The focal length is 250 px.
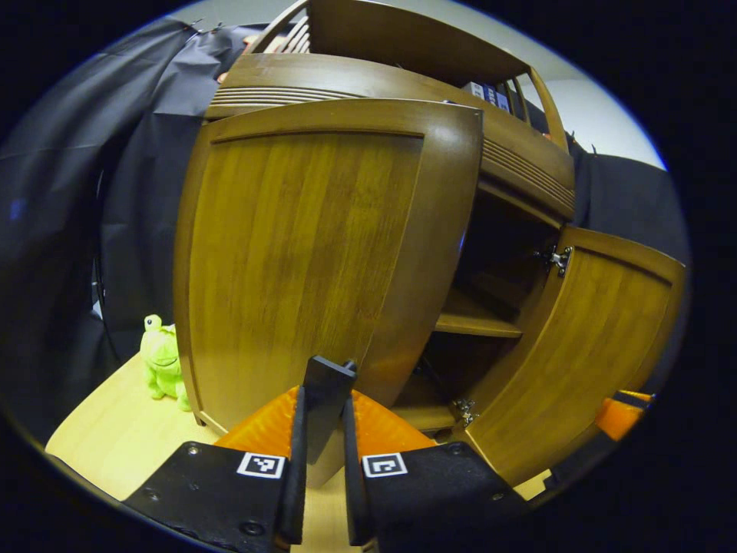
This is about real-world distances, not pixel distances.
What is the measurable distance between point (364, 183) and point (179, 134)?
629 millimetres

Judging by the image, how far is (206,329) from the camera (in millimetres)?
212

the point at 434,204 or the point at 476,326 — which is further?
the point at 476,326

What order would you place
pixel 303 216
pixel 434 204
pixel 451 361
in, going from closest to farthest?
1. pixel 434 204
2. pixel 303 216
3. pixel 451 361

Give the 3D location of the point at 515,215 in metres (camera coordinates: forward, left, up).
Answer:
(0.334, -0.241, 0.108)

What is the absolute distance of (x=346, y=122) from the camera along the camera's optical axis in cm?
12.3

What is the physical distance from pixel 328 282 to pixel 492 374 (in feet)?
1.412

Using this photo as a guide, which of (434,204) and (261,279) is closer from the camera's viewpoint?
(434,204)

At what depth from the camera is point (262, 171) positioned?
15.4cm

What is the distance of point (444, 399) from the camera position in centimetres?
51.5

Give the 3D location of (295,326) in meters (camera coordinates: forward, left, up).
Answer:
(0.163, 0.050, -0.040)

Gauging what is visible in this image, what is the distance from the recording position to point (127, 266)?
1.294ft

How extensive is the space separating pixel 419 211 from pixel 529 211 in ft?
0.833

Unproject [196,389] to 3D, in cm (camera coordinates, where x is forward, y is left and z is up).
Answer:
(26.2, 24.7, -19.4)

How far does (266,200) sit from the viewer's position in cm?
15.6

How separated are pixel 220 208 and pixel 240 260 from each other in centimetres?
5.8

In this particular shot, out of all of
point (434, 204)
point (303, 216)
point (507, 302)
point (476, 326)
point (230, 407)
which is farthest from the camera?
point (507, 302)

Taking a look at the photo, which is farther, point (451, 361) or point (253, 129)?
point (451, 361)

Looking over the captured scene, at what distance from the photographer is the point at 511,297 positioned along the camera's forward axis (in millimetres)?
397

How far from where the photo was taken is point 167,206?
0.431 meters

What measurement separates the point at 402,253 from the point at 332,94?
0.728ft

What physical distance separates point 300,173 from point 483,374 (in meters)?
0.502

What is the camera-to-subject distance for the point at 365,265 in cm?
13.7
